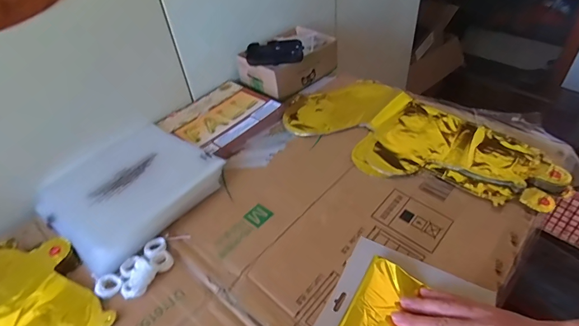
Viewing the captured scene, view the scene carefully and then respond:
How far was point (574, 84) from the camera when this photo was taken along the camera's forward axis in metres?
2.231

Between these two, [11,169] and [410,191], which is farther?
[11,169]

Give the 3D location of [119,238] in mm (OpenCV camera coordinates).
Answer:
(-227, 101, 469)

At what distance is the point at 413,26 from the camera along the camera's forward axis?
4.835 ft

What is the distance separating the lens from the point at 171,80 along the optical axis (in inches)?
27.47

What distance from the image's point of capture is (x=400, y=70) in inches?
68.76

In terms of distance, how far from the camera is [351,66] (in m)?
1.837

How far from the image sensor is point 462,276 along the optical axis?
42.5cm

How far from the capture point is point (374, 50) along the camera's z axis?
1.693 meters

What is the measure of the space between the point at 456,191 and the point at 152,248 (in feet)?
1.451

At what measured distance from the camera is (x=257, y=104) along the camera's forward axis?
0.693 metres

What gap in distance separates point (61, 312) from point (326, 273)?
1.052 ft

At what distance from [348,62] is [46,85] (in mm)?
1453

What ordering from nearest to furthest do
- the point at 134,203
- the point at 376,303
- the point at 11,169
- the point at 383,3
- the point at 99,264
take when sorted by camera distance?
the point at 376,303 → the point at 99,264 → the point at 134,203 → the point at 11,169 → the point at 383,3

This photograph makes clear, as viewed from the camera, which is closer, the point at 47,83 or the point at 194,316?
the point at 194,316

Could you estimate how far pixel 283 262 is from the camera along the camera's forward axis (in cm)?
44.7

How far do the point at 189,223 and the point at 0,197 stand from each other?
0.364 m

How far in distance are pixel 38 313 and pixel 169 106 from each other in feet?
1.401

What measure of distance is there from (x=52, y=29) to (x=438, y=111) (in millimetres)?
693

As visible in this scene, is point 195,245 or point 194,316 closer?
point 194,316

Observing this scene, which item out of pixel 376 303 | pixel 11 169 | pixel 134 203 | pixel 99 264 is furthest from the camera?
pixel 11 169

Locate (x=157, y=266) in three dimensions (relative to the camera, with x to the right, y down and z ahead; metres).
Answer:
(-0.170, 0.133, 0.451)

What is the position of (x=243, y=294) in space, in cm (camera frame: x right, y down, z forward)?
(-5.5, 15.8, 42.1)
